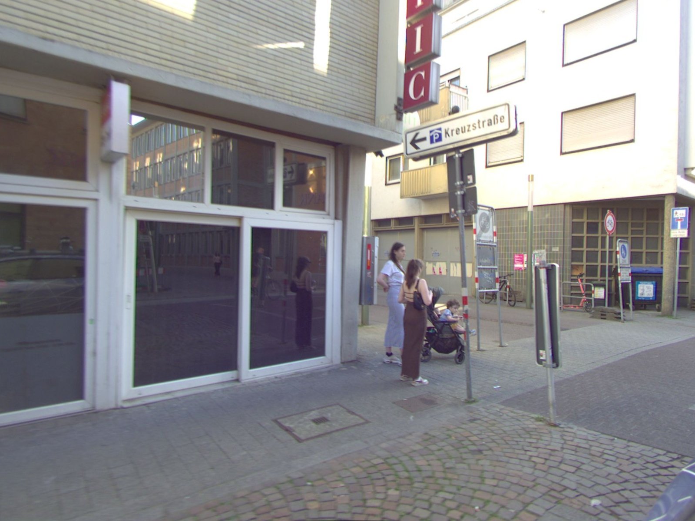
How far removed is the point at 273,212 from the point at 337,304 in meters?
1.59

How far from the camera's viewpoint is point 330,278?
20.2 feet

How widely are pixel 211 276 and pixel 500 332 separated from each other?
6602 mm

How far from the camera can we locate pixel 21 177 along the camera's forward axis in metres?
3.89

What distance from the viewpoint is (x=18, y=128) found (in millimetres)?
3871

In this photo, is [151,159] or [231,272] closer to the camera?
[151,159]

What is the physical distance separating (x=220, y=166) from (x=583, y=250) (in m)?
14.5

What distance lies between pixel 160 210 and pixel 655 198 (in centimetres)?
1676

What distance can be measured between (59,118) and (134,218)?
1.10 metres

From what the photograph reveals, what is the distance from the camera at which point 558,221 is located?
15.8 metres

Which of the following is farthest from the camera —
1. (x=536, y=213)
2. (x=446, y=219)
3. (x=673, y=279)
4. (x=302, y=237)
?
(x=446, y=219)

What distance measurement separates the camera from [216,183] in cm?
509

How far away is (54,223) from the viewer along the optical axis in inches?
159

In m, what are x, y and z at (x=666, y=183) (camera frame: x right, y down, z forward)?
(9.70, -2.27, 13.03)

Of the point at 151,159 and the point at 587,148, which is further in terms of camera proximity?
the point at 587,148

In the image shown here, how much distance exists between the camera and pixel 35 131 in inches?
155

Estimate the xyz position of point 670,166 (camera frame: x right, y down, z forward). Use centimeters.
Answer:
(974, -272, 1295)

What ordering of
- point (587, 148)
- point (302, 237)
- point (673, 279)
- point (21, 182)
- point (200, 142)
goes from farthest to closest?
1. point (587, 148)
2. point (673, 279)
3. point (302, 237)
4. point (200, 142)
5. point (21, 182)

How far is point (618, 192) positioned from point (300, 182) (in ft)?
41.3

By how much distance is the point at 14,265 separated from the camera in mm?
3925

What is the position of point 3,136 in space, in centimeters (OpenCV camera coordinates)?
(-305, -106, 382)

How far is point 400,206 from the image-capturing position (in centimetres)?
2238

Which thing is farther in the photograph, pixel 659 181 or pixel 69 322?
pixel 659 181
